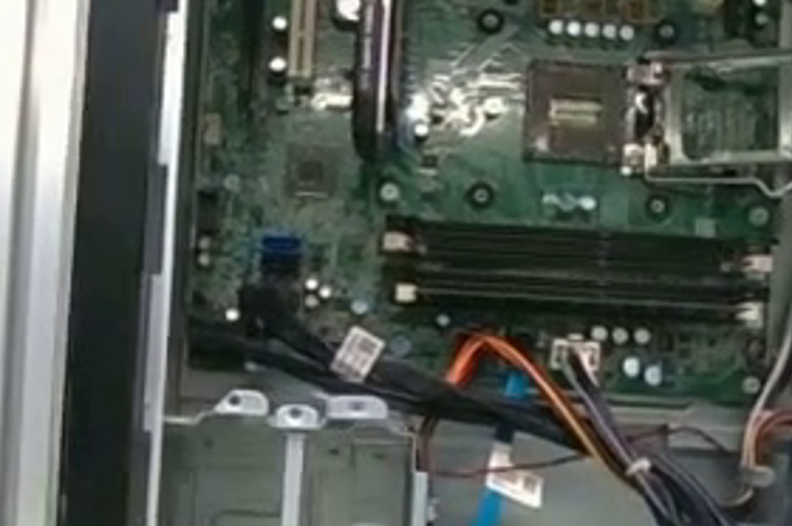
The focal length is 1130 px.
Q1. To pick up the small square chip at x=575, y=106, how wide is it across? Use a full sentence.
A1. Measured across, the small square chip at x=575, y=106 comes to 0.04 m.

